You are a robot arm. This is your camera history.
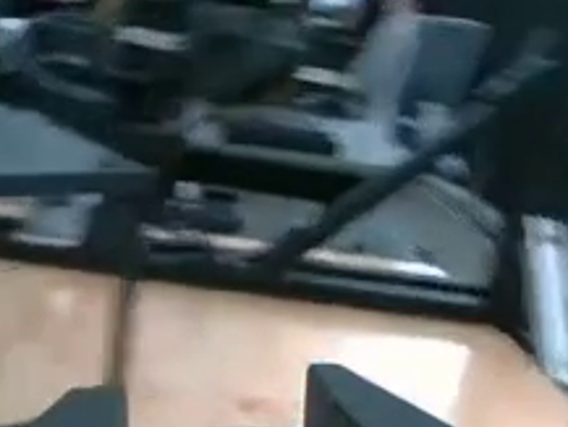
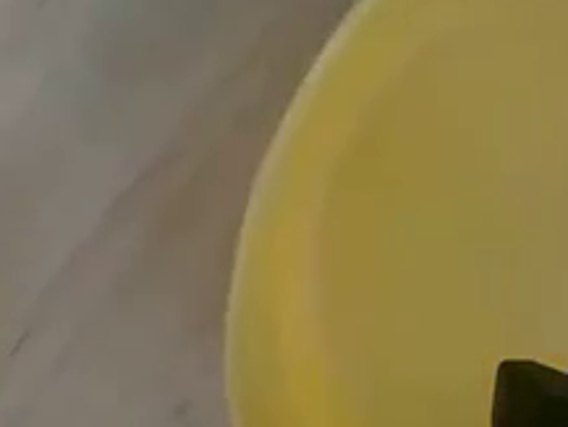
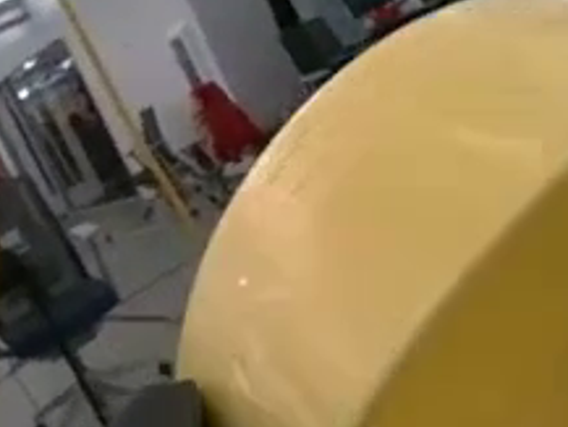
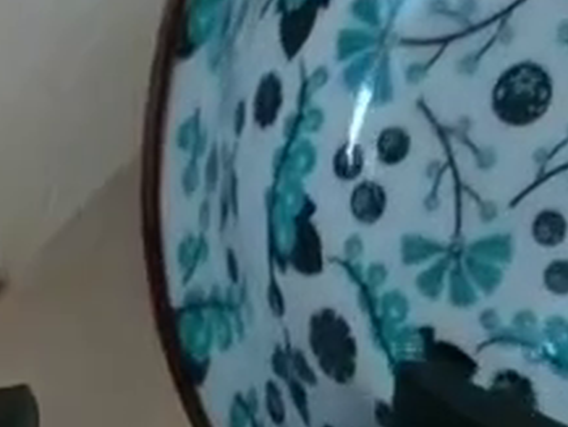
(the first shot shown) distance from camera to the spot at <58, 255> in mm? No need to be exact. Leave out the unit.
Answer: 734
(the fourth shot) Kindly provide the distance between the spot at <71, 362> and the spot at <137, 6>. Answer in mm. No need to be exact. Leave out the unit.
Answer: 55
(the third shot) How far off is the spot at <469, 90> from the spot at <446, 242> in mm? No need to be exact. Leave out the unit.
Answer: 21
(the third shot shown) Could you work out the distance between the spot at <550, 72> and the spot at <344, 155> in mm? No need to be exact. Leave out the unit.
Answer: 23
